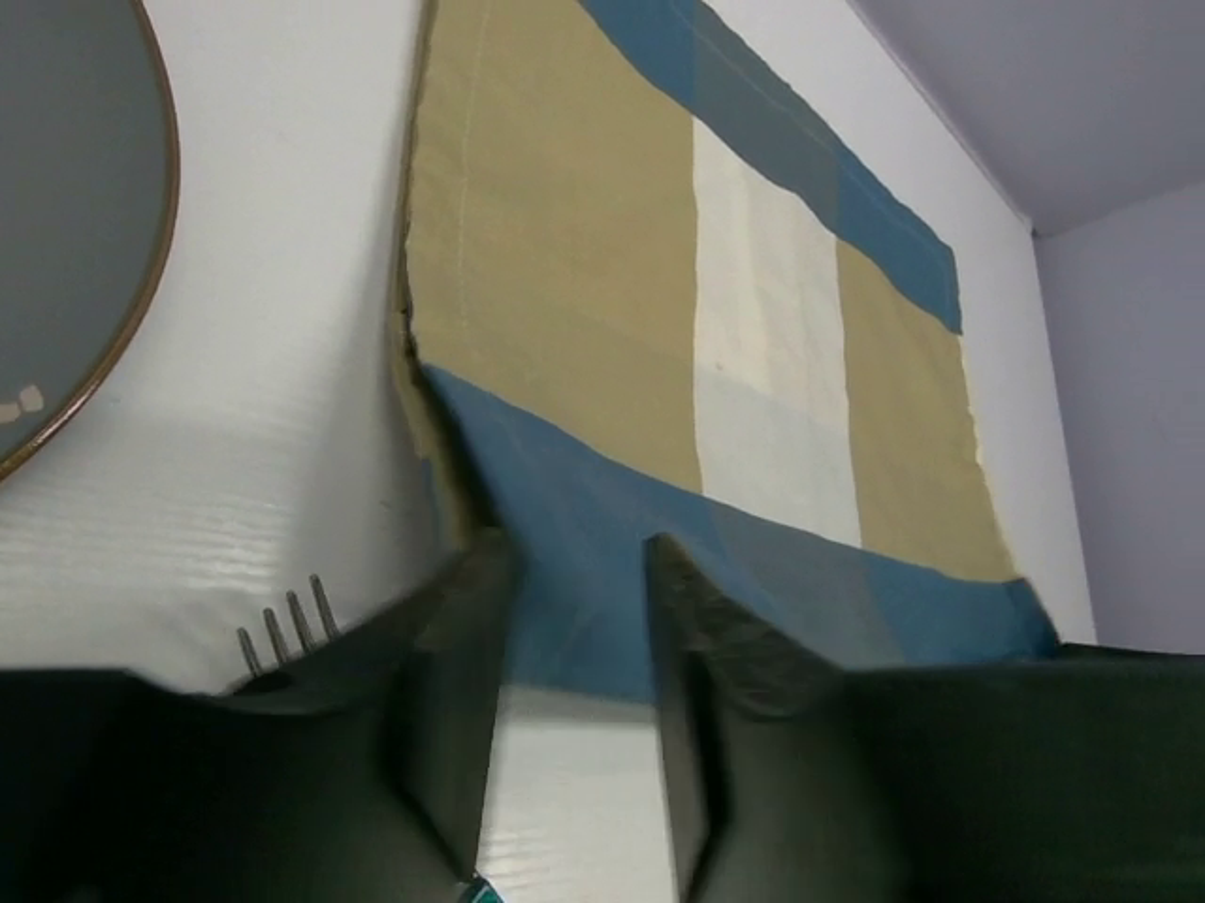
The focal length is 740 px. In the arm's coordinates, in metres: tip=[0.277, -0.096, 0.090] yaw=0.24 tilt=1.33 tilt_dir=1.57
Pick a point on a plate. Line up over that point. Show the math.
Plate: at (89, 149)
Where the gripper would land: (392, 589)
Error right in the picture: about -0.091 m
Error up in the picture: about 0.084 m
Picture right, in the arm's axes = (cos(yaw), sin(yaw)) = (cos(0.24), sin(0.24)) = (0.971, 0.238)
Picture up, in the arm's axes = (-sin(yaw), cos(yaw)) = (-0.238, 0.971)
Move = error right * picture right + error up * picture up = -0.091 * (0.971, 0.238) + 0.084 * (-0.238, 0.971) = (-0.108, 0.060) m
Goal = tip + move = (0.277, -0.096) + (-0.108, 0.060) = (0.169, -0.036) m
Length of the move = sqrt((-0.108)^2 + 0.060^2) = 0.124 m
Lined up already (within 0.02 m)? 0.124 >= 0.02, so no
